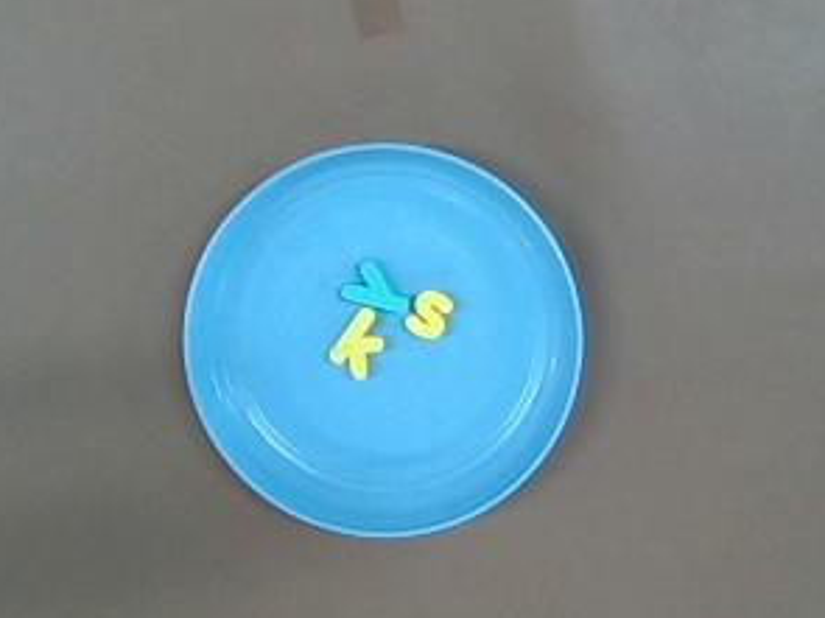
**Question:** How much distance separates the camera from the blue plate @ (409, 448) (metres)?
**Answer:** 0.559 metres

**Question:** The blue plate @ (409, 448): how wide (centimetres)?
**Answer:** 19.8 centimetres

